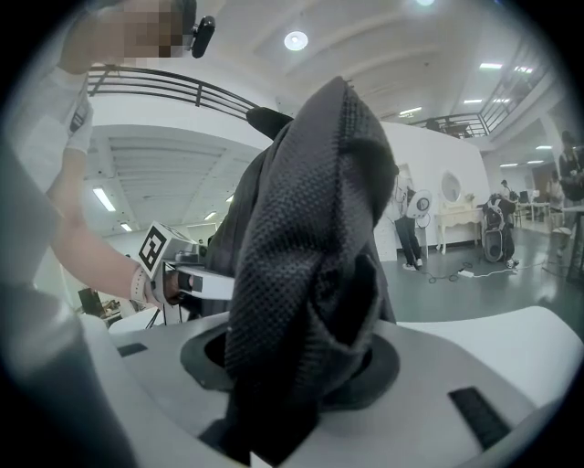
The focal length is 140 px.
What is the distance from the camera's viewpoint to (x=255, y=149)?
5.971 feet

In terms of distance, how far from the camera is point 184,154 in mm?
1639

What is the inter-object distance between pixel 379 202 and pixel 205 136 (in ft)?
6.80

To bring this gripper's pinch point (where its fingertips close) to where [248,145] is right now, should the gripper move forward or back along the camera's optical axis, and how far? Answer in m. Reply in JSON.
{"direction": "forward", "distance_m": 1.606}

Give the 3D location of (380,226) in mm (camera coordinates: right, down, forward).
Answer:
(1786, -177, 2508)

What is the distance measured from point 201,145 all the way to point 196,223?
4.01 meters

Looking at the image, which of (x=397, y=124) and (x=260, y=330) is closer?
(x=260, y=330)

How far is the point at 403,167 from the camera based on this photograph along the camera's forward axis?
7.122 ft

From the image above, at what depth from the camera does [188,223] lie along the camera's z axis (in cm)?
453.7

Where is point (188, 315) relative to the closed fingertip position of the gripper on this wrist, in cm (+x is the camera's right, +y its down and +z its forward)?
(-15.0, 6.8, 5.2)

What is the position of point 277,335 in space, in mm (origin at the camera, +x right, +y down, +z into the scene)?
(-7, 46, 54)

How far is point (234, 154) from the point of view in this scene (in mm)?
1977

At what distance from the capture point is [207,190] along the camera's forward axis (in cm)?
290.2

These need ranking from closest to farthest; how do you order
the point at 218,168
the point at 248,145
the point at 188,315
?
the point at 188,315, the point at 248,145, the point at 218,168

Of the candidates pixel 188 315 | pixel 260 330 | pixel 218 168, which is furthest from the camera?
pixel 218 168

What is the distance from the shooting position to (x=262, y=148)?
6.032ft

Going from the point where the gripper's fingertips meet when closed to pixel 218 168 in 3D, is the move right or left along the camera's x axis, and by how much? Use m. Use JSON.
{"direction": "left", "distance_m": 1.396}

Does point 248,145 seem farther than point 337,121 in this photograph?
Yes

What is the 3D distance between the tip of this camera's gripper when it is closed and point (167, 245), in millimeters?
169

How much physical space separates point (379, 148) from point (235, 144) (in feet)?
7.07

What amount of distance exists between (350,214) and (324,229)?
0.01 metres

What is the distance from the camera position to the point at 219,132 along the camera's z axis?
4.587 feet

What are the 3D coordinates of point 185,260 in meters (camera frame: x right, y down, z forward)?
(-0.164, 0.038, 0.178)

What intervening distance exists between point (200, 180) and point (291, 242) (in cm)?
334.7

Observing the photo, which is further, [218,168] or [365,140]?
[218,168]

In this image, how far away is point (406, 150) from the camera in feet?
6.76

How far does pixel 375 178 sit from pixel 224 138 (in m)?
2.07
